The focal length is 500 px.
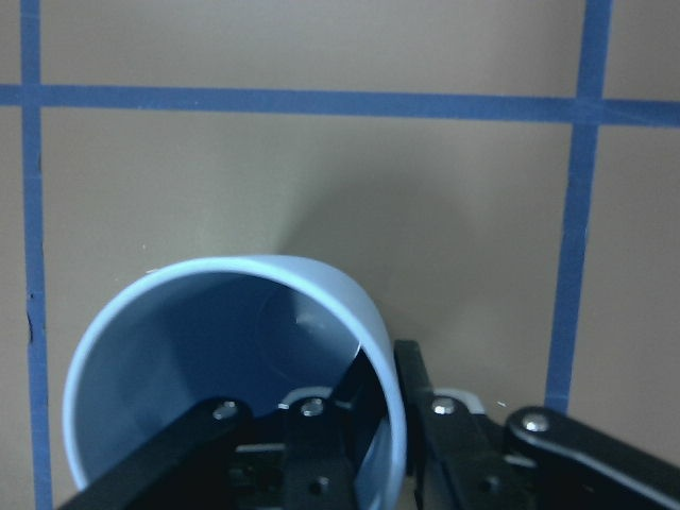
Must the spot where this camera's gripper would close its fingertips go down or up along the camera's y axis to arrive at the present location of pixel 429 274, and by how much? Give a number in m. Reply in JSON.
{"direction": "up", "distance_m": 0.030}

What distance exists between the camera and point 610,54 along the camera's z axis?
189 millimetres

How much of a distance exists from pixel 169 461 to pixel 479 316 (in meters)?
0.145

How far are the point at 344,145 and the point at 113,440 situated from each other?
13.5 cm

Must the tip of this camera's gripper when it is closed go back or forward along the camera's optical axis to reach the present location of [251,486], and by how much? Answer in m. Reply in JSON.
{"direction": "back", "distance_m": 0.058}

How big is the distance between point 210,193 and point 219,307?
0.056 meters

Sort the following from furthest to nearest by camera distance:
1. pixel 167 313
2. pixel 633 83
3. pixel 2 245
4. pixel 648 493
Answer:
1. pixel 2 245
2. pixel 633 83
3. pixel 167 313
4. pixel 648 493

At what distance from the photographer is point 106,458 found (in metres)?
0.134

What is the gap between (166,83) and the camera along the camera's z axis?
21.4cm

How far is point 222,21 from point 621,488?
0.685ft

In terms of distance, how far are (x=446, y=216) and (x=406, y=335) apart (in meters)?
0.054

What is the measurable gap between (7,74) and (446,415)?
0.240 metres

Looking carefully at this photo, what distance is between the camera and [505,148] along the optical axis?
198mm

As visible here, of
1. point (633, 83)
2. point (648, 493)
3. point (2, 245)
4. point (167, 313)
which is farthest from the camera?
point (2, 245)

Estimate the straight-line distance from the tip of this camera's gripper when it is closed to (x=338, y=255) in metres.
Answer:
0.068

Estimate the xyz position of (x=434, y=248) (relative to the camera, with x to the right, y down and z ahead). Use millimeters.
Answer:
(35, -2, 207)

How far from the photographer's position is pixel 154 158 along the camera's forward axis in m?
0.219

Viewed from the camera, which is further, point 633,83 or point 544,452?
point 633,83

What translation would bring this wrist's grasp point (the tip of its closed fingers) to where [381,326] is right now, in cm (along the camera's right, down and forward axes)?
(0.1, -1.2, 2.3)

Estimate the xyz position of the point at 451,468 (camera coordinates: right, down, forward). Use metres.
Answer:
(0.018, 0.037, 0.086)

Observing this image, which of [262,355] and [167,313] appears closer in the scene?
[167,313]

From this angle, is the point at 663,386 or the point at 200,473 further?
the point at 663,386

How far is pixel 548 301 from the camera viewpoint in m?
0.203

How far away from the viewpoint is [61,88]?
22.1cm

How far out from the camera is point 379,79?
0.661 feet

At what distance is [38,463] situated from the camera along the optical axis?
24.8cm

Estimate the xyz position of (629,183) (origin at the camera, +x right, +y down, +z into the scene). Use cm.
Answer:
(11.0, -2.7, 19.3)
